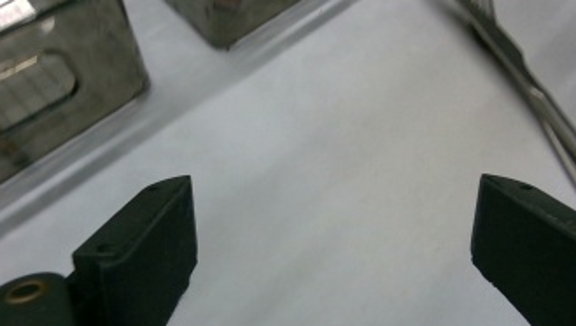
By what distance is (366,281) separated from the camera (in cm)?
19.2

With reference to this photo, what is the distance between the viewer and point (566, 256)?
6.8cm

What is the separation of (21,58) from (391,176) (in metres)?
0.18

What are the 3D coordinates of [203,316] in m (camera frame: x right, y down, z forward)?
(-0.039, 0.071, 0.177)

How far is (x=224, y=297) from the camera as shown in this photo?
182mm

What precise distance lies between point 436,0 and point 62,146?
26.3 centimetres

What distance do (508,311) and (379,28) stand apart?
0.19 m

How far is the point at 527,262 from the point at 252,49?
0.655ft

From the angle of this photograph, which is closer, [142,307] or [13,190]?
[142,307]

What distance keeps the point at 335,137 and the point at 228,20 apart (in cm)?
9.0

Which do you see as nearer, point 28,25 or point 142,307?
point 142,307

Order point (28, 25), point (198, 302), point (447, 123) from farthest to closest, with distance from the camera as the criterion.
point (447, 123), point (198, 302), point (28, 25)

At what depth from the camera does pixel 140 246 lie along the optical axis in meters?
0.07

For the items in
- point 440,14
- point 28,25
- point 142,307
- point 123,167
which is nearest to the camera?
point 142,307

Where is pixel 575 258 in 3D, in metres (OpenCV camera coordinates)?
(0.053, 0.018, 0.067)

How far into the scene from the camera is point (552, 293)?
7.2cm

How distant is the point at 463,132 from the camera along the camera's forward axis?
9.21 inches

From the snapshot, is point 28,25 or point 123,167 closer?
point 28,25

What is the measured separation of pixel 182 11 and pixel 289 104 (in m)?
0.09

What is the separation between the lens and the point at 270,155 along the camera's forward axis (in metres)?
0.21

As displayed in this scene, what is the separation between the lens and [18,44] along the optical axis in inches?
5.62

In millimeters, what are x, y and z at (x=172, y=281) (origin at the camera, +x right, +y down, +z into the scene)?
(-25, 26, 84)

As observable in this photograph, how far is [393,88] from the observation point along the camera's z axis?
0.790ft
